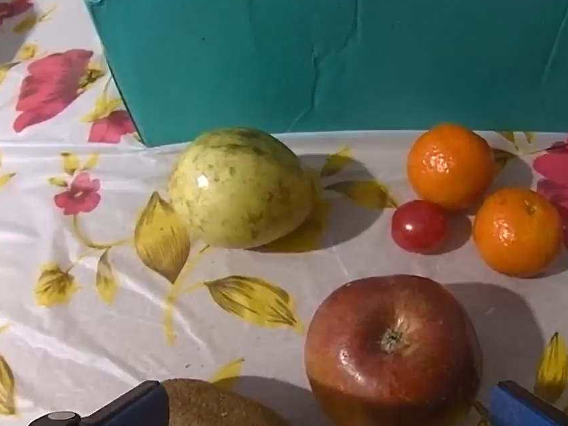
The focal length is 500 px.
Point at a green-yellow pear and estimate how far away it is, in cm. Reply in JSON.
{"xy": [242, 187], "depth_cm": 20.5}
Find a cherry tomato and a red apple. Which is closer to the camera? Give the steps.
Cherry tomato: pixel (418, 225), depth: about 23.6 cm
Red apple: pixel (393, 361), depth: about 16.7 cm
Comparison: 16.7 < 23.6
Closer to the camera: red apple
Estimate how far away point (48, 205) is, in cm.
26.9
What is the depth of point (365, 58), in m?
0.234
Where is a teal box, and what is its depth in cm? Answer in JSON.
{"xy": [366, 56], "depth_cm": 23.2}
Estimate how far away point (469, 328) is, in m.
0.184
